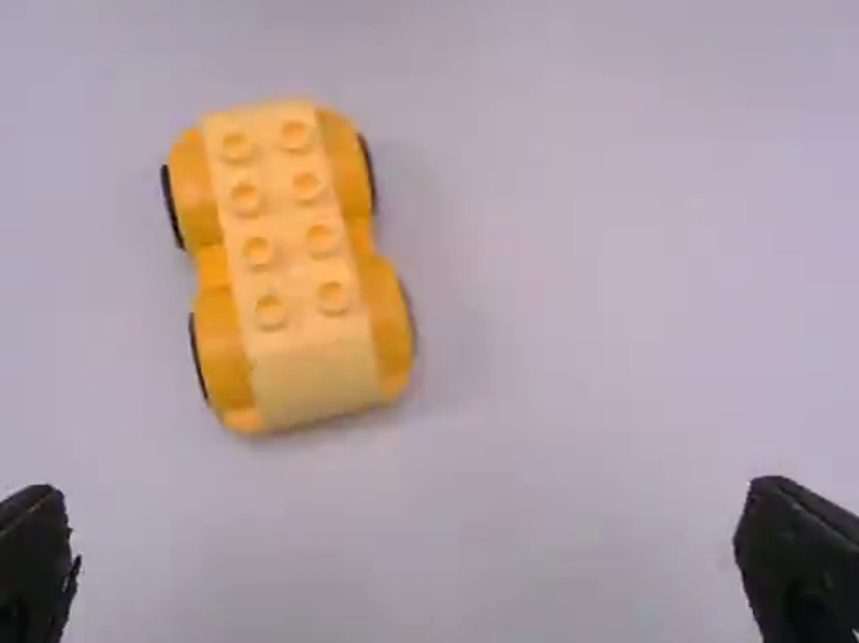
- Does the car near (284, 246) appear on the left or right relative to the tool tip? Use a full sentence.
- The car near (284, 246) is positioned to the gripper's left.
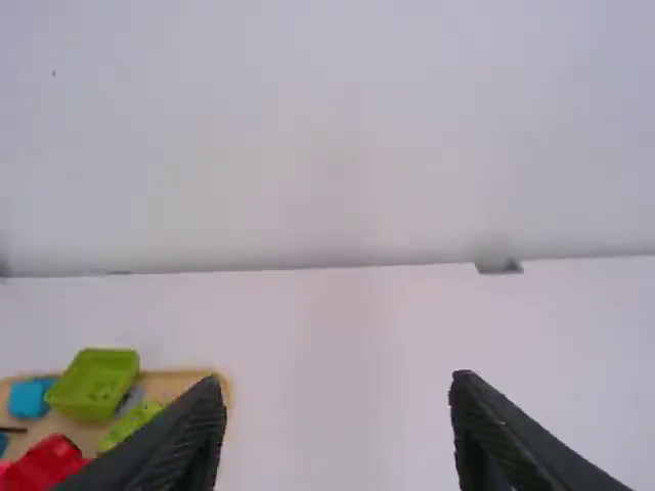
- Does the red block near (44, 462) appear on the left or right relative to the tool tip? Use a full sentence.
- The red block near (44, 462) is positioned to the gripper's left.
